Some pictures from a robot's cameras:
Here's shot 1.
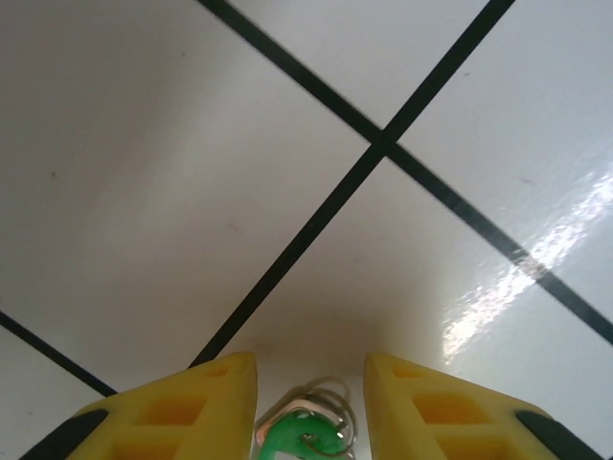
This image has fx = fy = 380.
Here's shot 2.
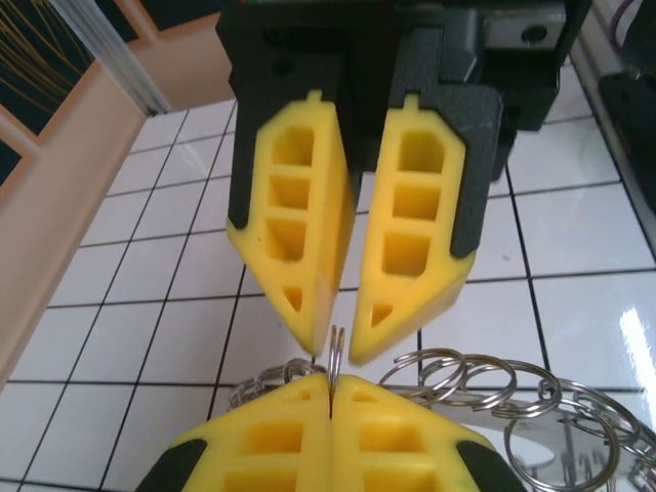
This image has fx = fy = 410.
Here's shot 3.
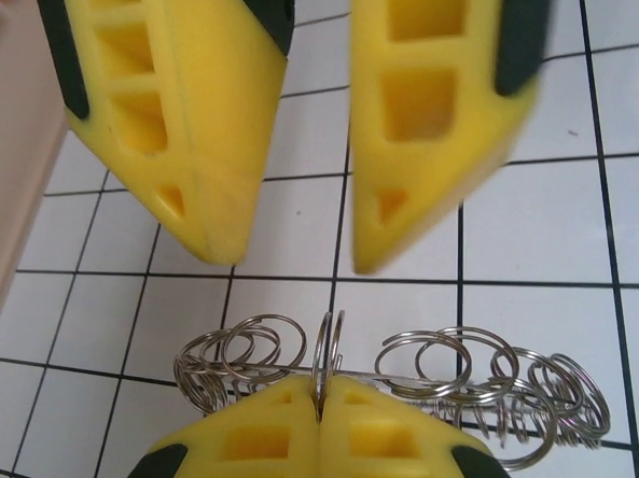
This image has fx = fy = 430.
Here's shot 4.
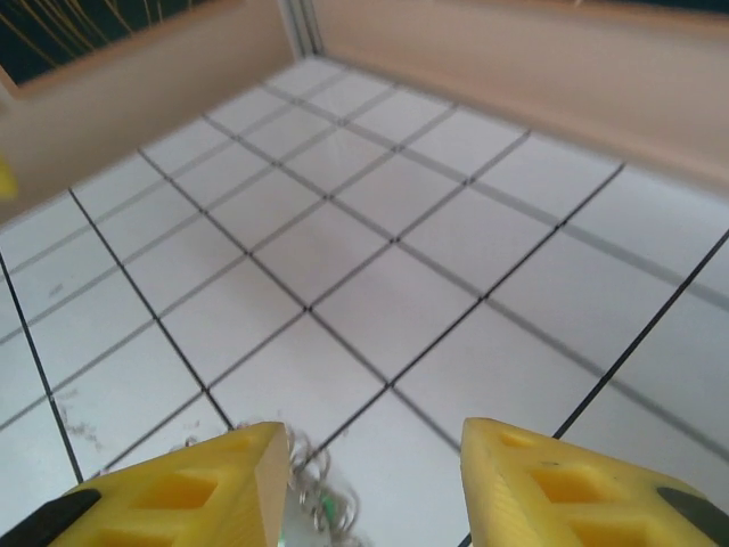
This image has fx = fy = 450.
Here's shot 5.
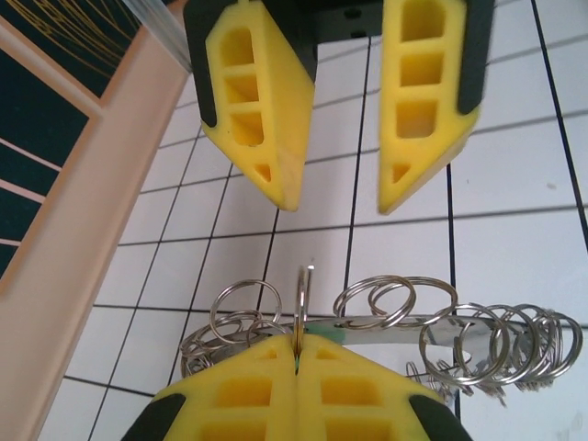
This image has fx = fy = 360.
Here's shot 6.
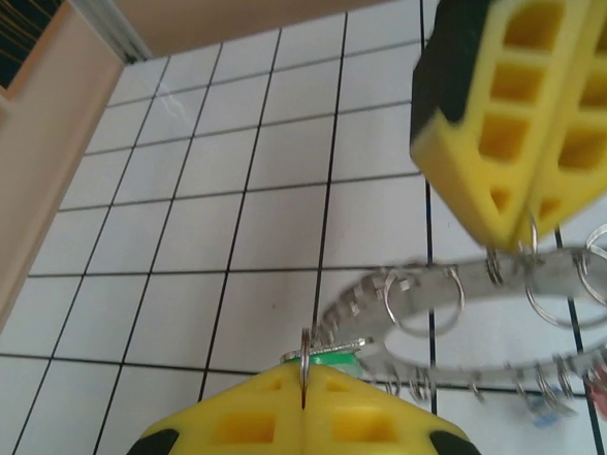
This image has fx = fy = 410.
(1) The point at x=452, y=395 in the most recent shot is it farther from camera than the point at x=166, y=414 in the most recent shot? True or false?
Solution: false
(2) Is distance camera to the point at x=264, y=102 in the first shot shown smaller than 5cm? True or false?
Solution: false
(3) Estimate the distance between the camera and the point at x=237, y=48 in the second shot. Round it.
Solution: Approximately 12cm.
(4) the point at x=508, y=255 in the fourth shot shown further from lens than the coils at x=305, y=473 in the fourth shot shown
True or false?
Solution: true
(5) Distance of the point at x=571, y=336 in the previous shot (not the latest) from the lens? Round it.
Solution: 26cm.
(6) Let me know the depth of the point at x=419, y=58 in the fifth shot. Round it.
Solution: I'd say 9cm.
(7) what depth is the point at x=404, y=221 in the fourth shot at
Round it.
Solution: It's about 42cm away.
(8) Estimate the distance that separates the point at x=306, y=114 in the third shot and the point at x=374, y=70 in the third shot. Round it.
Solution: About 39cm, straight-line.
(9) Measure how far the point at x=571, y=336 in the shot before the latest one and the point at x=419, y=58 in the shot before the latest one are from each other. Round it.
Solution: It's about 26cm.
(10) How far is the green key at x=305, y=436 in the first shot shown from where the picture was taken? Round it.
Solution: 10cm.
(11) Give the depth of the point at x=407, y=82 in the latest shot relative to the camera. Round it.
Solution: Depth: 47cm.
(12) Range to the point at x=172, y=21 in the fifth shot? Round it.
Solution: The depth is 74cm.
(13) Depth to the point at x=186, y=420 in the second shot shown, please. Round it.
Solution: Depth: 39cm.
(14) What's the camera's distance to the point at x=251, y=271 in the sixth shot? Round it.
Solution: It's roughly 41cm from the lens.
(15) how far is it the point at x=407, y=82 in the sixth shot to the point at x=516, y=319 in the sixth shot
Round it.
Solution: Just about 29cm.
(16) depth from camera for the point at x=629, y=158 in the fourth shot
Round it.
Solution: I'd estimate 41cm.
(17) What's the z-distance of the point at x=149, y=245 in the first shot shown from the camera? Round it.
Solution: I'd estimate 9cm.
